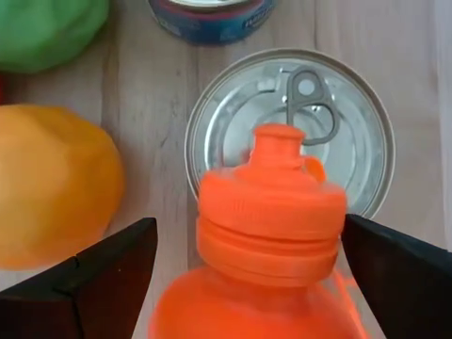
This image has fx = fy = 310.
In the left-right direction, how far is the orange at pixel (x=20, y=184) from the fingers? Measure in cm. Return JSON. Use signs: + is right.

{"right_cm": -7.5}

